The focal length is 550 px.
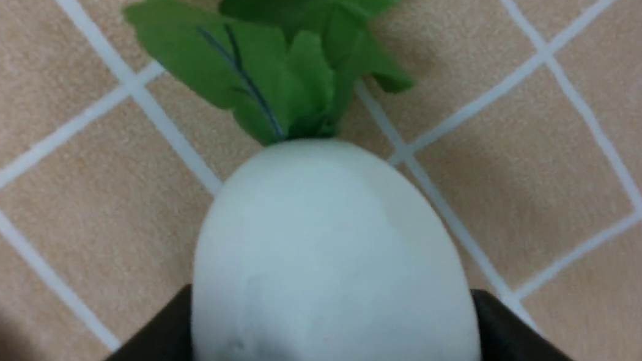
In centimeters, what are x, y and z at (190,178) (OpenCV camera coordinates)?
(-3.0, -0.1, 12.7)

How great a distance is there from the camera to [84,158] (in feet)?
0.402

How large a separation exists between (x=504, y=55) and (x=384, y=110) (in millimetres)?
33

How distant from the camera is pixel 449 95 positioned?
0.135m

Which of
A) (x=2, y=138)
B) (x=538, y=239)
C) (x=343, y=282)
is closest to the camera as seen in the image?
(x=343, y=282)

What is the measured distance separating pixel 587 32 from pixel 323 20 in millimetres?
68

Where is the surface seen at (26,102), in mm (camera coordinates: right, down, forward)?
(-63, -17, 120)

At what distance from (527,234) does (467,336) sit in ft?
0.200

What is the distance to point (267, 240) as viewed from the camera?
88 mm

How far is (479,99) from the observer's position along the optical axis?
137 mm

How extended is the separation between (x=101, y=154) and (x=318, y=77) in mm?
52

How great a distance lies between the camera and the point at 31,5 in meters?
0.118

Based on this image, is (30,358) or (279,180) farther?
(30,358)

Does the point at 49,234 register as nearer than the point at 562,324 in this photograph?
Yes

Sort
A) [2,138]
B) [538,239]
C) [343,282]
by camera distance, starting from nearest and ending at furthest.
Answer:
[343,282]
[2,138]
[538,239]

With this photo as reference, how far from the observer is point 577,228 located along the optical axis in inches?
5.68

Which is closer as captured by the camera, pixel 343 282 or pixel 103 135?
pixel 343 282

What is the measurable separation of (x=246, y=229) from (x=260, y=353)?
2.0cm

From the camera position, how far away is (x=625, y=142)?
14.4 cm

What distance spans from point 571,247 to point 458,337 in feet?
0.234

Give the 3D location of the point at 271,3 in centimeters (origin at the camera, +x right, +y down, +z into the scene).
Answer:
(-1.1, -3.9, 12.4)

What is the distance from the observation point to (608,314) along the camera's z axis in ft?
0.487

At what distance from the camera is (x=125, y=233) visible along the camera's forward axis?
0.412ft
